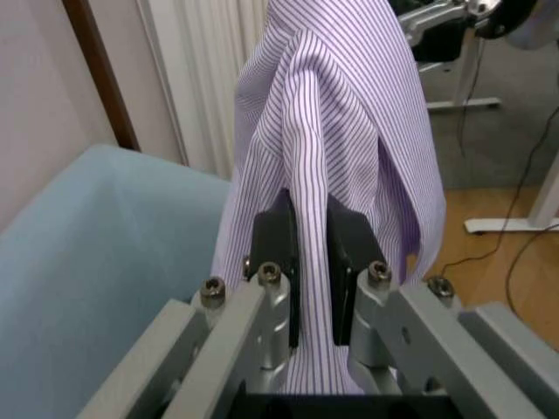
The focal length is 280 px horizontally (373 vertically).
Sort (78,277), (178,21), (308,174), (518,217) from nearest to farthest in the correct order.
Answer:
(308,174) < (78,277) < (178,21) < (518,217)

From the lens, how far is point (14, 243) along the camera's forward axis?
481 mm

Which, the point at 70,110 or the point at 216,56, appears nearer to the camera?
the point at 70,110

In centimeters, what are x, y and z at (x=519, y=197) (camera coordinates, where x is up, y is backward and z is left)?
(5.1, -140.4, -121.0)

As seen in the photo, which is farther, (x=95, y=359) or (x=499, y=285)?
(x=499, y=285)

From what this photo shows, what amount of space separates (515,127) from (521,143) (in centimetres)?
16.2

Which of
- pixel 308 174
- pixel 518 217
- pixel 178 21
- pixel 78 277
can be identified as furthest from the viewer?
pixel 518 217

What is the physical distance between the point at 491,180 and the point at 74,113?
6.091 feet

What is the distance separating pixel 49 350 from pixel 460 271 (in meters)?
1.385

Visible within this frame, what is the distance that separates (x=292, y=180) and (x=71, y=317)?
0.569 meters

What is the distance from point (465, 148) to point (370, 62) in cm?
193.2

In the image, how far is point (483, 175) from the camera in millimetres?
1562

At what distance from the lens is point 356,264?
0.325 ft

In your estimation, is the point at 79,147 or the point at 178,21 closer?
the point at 79,147

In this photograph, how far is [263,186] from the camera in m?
0.166

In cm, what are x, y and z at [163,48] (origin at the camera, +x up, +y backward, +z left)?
(43.6, -100.3, 40.6)

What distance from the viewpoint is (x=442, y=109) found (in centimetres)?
201.5

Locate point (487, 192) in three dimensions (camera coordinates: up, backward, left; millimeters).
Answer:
(74, -1474, -1104)

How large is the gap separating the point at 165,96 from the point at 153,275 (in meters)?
0.607

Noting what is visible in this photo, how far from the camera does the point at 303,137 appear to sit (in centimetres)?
13.3

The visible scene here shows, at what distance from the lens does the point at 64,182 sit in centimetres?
58.1

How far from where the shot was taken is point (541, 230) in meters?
1.275

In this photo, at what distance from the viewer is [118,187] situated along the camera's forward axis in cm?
64.4
